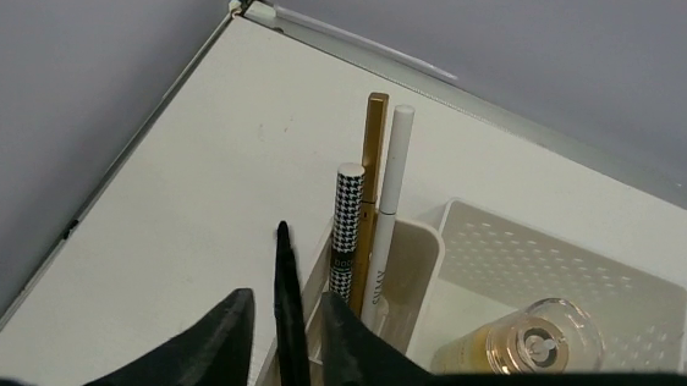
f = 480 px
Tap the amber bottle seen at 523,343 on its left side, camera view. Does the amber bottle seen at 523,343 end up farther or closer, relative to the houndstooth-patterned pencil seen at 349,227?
Farther.

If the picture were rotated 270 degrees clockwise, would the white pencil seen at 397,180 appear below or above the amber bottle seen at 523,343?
Below.

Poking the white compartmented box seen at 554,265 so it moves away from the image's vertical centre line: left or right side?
Left.

